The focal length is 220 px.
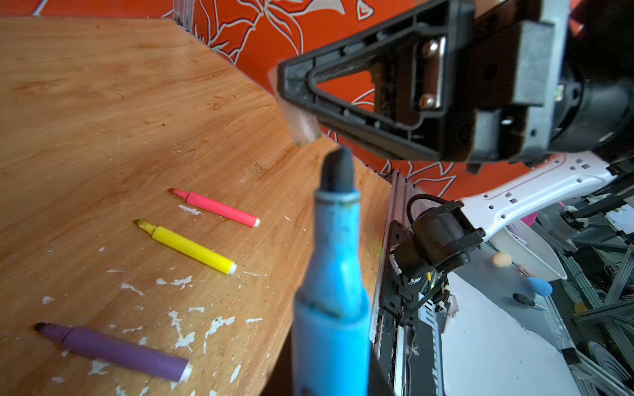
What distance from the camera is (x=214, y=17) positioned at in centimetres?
61.1

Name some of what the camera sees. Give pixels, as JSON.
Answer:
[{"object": "clear pen cap", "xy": [299, 120]}, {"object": "blue pen", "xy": [333, 274]}]

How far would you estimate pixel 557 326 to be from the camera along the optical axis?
565mm

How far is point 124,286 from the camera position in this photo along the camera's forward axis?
221 mm

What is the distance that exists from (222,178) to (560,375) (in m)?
0.76

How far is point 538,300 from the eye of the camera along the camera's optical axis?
59.6cm

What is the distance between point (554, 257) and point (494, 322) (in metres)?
0.45

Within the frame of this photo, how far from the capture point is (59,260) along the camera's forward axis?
0.21 metres

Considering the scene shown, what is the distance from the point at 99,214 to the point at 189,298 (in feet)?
0.44

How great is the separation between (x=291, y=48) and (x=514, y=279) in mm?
836

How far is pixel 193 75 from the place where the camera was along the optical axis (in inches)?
18.74

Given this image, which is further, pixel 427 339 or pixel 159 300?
pixel 427 339

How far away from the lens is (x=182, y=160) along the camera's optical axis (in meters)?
0.34

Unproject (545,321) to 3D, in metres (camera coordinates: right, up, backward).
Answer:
(0.552, -0.305, -0.551)

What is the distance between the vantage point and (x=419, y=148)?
0.338 ft

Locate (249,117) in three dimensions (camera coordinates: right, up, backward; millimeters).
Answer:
(-158, 147, -480)

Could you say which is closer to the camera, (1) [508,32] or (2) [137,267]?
(1) [508,32]
